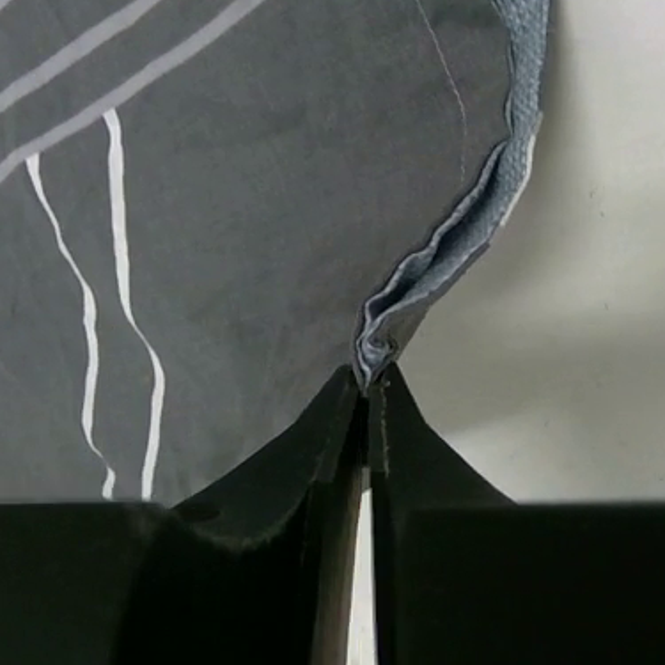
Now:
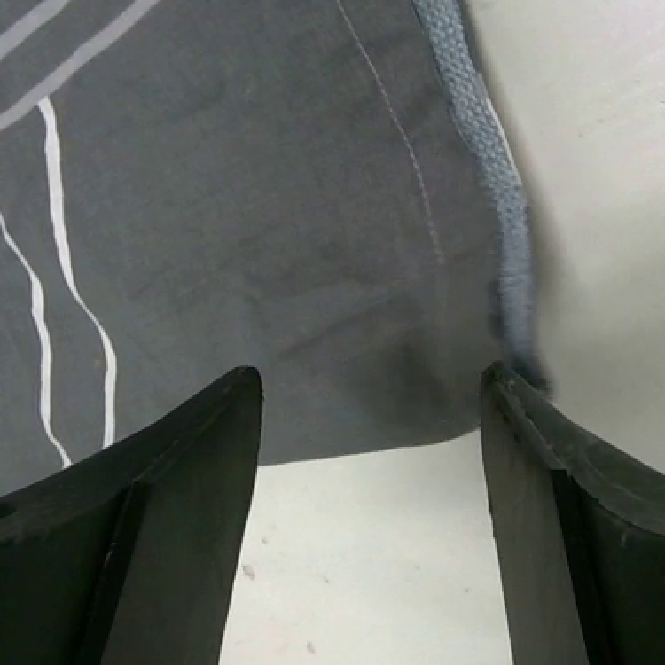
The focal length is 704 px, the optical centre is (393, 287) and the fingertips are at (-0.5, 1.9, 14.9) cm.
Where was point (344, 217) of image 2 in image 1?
[411, 255]
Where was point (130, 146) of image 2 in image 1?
[198, 164]
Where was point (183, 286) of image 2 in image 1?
[246, 311]
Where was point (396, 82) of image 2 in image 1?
[480, 122]
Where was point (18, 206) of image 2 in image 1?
[77, 216]
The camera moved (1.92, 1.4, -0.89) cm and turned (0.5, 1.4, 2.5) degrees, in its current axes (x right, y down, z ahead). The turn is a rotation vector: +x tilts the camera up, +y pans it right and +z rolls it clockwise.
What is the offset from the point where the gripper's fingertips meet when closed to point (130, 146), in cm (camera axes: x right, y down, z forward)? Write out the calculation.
Match in image 1: (198, 164)
Lens distortion: small
Corrected for the turn = (198, 164) rotated by (-0.5, -1.4, -2.5) degrees = (175, 179)
Parallax in x = 175 − 130 = 45 px
Pixels from centre = 175 − 393 = -218 px
Depth = (focal length × move right − pixels from centre × move ahead) / parallax = (704 × 1.92 − (-218) × (-0.89)) / 45 = (1351.68 − 194.02) / 45 = 1157.66 / 45 = 25.7 cm
Right of the camera = (x − centre x) × depth / focal length = (130 − 393) × 25.7 / 704 = -9.6 cm
Down from the camera = (y − centre y) × depth / focal length = (146 − 287) × 25.7 / 704 = -5.1 cm
From the fingertips = (right, down, depth) − fingertips = (-9.6, -5.1, 25.7) − (-0.5, 1.9, 14.9) = (-9.1, -7.0, 10.8) cm
Between the fingers? no
